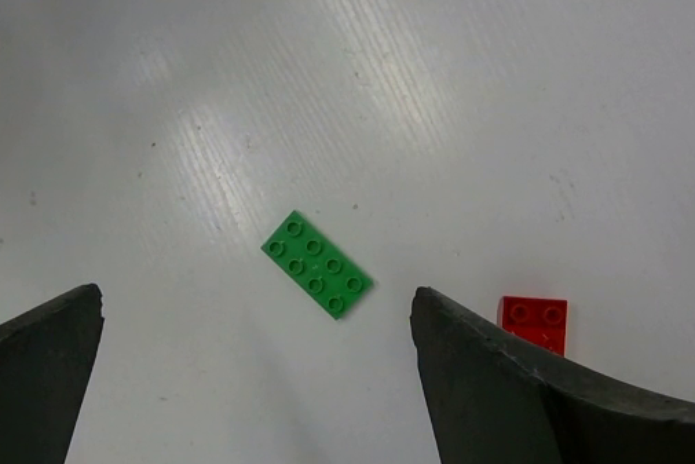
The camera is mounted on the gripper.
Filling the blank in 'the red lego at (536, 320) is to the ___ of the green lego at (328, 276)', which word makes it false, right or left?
left
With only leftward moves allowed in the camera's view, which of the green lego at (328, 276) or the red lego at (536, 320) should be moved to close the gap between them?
the red lego
